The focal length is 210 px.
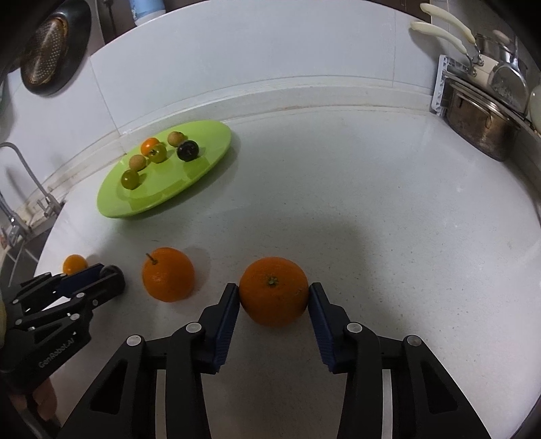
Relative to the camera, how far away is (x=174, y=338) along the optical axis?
6.6 centimetres

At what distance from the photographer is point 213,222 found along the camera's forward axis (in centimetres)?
18.5

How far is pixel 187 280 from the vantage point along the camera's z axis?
13.1 centimetres

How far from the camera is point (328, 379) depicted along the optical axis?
0.325 feet

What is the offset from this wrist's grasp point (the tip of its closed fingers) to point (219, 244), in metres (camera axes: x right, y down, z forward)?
(-0.046, -0.026, 0.040)

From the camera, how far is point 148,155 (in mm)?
254

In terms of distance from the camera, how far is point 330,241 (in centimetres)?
15.9

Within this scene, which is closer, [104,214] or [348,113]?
[104,214]

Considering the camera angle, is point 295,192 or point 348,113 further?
point 348,113

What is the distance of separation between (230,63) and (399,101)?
35.7 cm

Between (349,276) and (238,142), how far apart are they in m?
0.233

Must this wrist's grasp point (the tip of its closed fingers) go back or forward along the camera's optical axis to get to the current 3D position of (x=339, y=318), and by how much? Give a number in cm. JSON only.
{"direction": "back", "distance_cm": 4.9}

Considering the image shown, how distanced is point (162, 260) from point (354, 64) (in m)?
0.440

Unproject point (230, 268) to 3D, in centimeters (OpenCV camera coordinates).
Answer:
(-3.3, 2.8, 15.4)

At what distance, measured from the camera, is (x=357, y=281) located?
13.6 centimetres

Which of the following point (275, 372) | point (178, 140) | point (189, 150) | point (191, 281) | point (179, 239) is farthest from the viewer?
point (178, 140)

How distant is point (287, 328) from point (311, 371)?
0.032 m

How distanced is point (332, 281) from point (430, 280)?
83 millimetres

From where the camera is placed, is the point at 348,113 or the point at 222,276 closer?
the point at 222,276

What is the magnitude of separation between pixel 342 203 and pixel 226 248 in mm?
110

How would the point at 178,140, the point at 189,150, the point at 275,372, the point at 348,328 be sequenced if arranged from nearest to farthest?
the point at 348,328
the point at 275,372
the point at 189,150
the point at 178,140

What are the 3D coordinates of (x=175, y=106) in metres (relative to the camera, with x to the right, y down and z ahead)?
(-0.180, -0.232, 0.302)

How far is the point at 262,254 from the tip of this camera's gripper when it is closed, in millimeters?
37

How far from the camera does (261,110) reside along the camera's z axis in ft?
1.094

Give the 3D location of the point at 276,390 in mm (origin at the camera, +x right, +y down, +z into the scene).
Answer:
(2, 94, 98)

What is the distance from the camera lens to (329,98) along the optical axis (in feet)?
1.074

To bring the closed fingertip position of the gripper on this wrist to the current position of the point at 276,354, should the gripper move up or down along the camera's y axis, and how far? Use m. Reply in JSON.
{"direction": "down", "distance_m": 0.039}
